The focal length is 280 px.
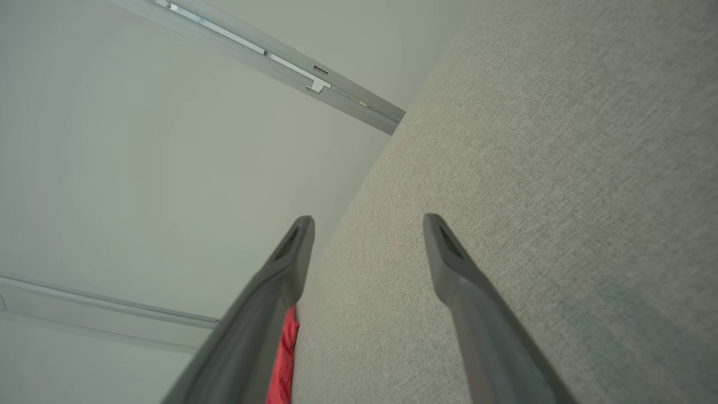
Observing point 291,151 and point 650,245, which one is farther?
point 291,151

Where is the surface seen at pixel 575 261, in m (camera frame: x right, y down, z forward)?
(0.110, 0.030, 0.138)

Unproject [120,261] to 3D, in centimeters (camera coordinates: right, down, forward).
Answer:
(-78.9, 19.9, 89.8)

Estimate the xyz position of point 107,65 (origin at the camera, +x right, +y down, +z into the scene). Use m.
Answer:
(-0.577, -0.315, 0.610)

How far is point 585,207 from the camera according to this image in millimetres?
141

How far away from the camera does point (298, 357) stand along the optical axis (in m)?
0.45

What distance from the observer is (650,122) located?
12.6 centimetres

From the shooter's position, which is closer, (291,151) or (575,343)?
(575,343)

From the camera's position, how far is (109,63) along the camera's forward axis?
1.999ft

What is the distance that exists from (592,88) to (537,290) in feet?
0.40

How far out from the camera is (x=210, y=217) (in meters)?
0.85

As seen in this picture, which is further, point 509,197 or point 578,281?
point 509,197

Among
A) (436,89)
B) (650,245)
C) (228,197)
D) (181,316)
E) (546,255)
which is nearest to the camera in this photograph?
(650,245)

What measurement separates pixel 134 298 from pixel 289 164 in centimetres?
80.6

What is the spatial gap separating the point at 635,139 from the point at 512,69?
122 mm

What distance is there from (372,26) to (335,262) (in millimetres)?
526

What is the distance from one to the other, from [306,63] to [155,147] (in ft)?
1.50

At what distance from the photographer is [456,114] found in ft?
0.90

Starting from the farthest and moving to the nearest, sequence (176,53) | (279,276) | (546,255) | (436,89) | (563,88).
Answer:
(176,53), (436,89), (563,88), (546,255), (279,276)

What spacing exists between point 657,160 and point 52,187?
1.17 meters

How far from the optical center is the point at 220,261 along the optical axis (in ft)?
3.10

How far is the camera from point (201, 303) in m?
1.04

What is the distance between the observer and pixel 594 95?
155 mm
